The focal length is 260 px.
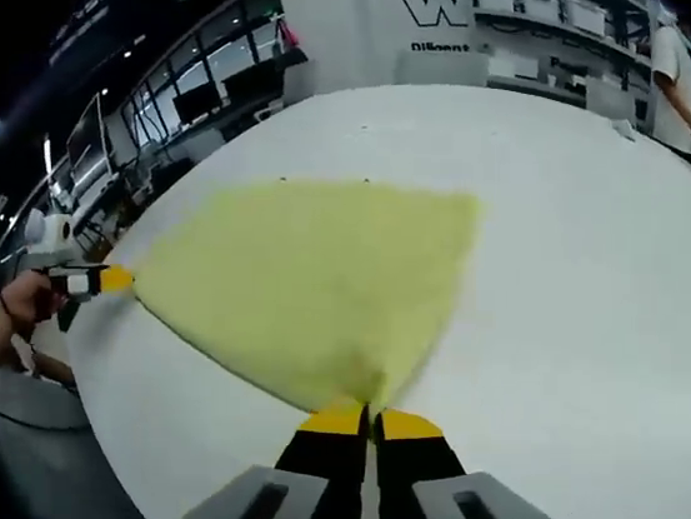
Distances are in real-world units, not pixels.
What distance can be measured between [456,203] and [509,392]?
0.172 meters

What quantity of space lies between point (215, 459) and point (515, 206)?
12.22 inches

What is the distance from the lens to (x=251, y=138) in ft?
2.102

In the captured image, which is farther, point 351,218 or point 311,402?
point 351,218

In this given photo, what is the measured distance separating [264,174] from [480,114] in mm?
437

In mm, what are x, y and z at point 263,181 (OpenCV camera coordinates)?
(-121, -115, 363)

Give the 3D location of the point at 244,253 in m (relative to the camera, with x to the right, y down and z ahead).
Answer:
(-0.095, -0.007, 0.235)

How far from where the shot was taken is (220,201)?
13.96 inches

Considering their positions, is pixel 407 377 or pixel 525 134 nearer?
pixel 407 377

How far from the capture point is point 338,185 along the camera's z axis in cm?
28.9

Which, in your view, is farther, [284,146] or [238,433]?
[284,146]

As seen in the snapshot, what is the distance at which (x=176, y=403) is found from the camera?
143 mm

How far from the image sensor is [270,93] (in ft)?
6.955

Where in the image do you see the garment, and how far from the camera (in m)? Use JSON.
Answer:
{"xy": [314, 280], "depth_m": 0.185}

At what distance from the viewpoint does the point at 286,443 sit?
11.5 centimetres

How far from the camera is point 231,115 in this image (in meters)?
1.847

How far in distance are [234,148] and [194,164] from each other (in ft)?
6.467

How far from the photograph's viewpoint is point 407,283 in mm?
169
